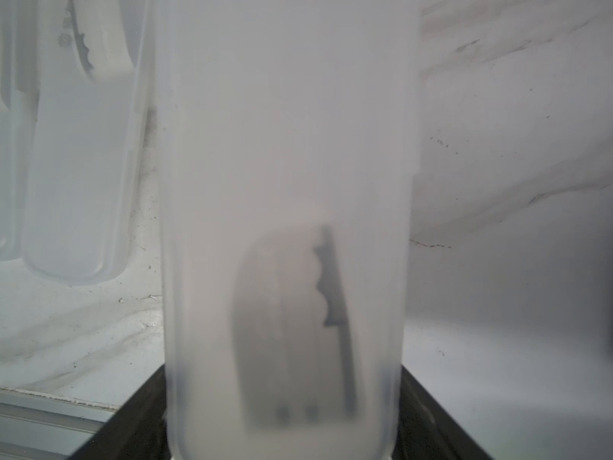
[request] Find the real distance, not the image one, between the point at column 435, row 170 and the point at column 16, row 182. I need it in millimetres. Reply in plain English.
[reply] The straight-line distance between the point at column 435, row 170 and the point at column 16, row 182 is 318 mm.
[request] How far apart are the point at column 546, row 242 and the point at column 2, row 390 in real space, point to point, in millimetres? Reply in plain English.
[reply] The point at column 2, row 390 lies at a distance from the point at column 546, row 242 of about 419 mm.
[request] Let me know the depth of the point at column 452, row 67. I need it in millimetres. Reply in plain English.
[reply] The point at column 452, row 67 has a depth from the camera of 188 mm.
[request] Depth to the point at column 95, row 295, please. I need it in millimetres. Reply in plain English.
[reply] Relative to the camera, the point at column 95, row 295 sits at a depth of 185 mm.
[request] Where along the depth axis is the point at column 546, row 242, counting from the camera, in millimetres? Reply in plain English.
[reply] The image puts the point at column 546, row 242 at a depth of 187 mm.
[request] Quick one: depth of the point at column 16, row 182, in millimetres? Reply in plain English.
[reply] The point at column 16, row 182 sits 184 mm from the camera.
[request] Work out how far the point at column 435, row 170 is from the camera's viewpoint. I need it in millimetres. Reply in plain English.
[reply] The camera sees the point at column 435, row 170 at a depth of 187 mm.
